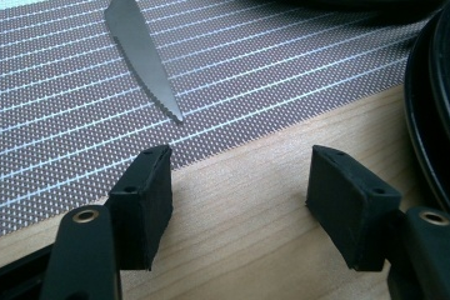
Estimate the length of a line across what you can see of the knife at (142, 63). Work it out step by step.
Real size ≈ 1.6 cm
Endpoints: (130, 69), (158, 56)
Size in pixels = √((158 − 130)² + (69 − 56)²) = 31 px
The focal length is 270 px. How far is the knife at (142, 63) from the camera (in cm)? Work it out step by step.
Distance from the camera = focal length × real size ÷ size in pixels = 270 × 1.6 ÷ 31 = 13.9 cm
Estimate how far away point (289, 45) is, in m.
0.15
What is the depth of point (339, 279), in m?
0.09
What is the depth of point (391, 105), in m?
0.13
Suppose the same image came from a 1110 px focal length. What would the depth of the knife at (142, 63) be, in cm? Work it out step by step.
Distance from the camera = focal length × real size ÷ size in pixels = 1110 × 1.6 ÷ 31 = 57.3 cm
